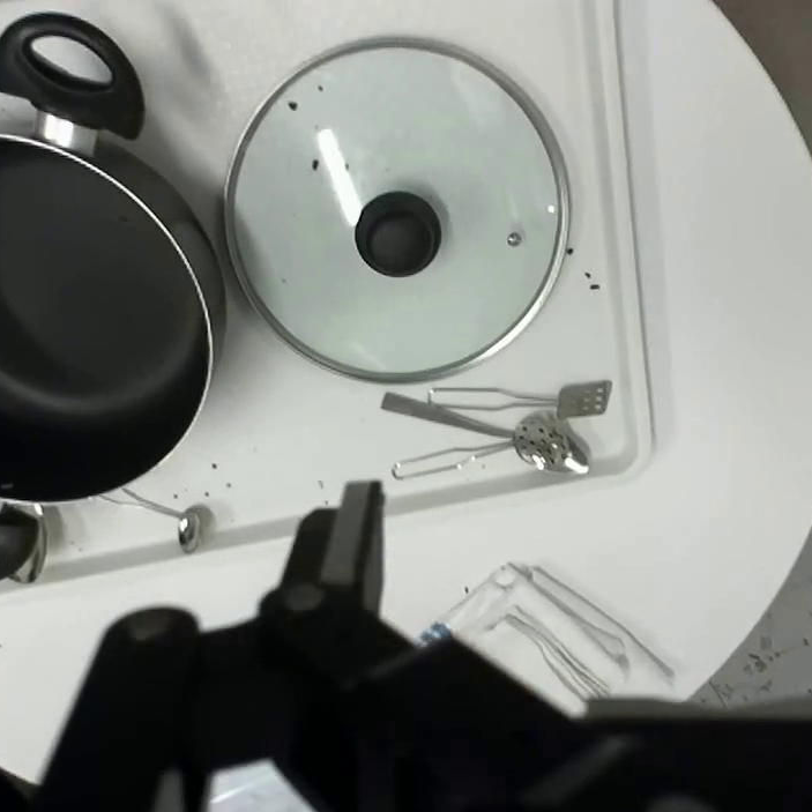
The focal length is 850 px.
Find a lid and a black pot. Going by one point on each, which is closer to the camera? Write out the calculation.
Lid: pixel (396, 226), depth ≈ 55.1 cm
Black pot: pixel (16, 281), depth ≈ 61.6 cm
Depths: 55.1 < 61.6
Answer: lid
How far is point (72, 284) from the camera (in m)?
0.620
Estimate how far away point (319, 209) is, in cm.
60.6
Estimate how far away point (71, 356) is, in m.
0.643
